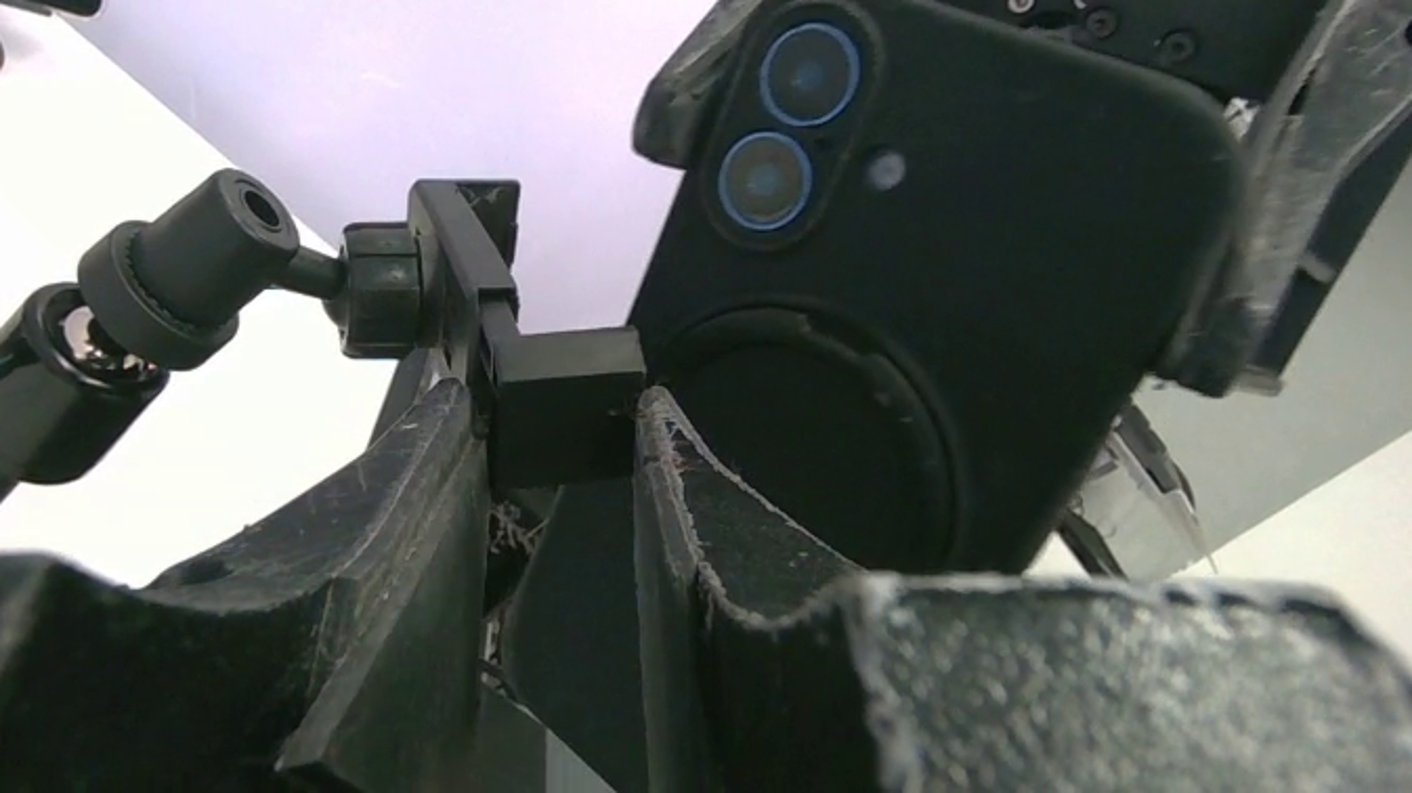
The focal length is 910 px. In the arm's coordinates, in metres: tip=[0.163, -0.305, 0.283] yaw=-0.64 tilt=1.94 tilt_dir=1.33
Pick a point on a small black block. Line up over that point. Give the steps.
Small black block: at (569, 405)
Spot straight below the gripper: (560, 401)
Gap right in the image ≈ -0.003 m
Gap up in the image ≈ -0.015 m
Image right, in the arm's axes = (cos(yaw), sin(yaw)) = (cos(-0.64), sin(-0.64)) = (0.802, -0.597)
Image up, in the arm's axes = (-sin(yaw), cos(yaw)) = (0.597, 0.802)
Move = gap right × image right + gap up × image up = -0.003 × (0.802, -0.597) + (-0.015) × (0.597, 0.802) = (-0.011, -0.010) m
Goal = tip + move = (0.163, -0.305) + (-0.011, -0.010) = (0.152, -0.315) m
Length of the move = √((-0.011)² + (-0.010)²) = 0.015 m
Lined up before the move (within 0.02 m)? 0.015 < 0.02, so yes
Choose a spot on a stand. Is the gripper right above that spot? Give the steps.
Stand: at (139, 309)
Spot straight below the gripper: (560, 401)
Gap right in the image ≈ -0.059 m
Gap up in the image ≈ 0.004 m
Image right, in the arm's axes = (cos(yaw), sin(yaw)) = (cos(-0.64), sin(-0.64)) = (0.802, -0.597)
Image up, in the arm's axes = (-sin(yaw), cos(yaw)) = (0.597, 0.802)
Move = gap right × image right + gap up × image up = -0.059 × (0.802, -0.597) + 0.004 × (0.597, 0.802) = (-0.045, 0.038) m
Goal = tip + move = (0.163, -0.305) + (-0.045, 0.038) = (0.118, -0.267) m
Length of the move = √((-0.045)² + 0.038²) = 0.059 m
Lined up (within 0.02 m)? 0.059 ≥ 0.02, so no
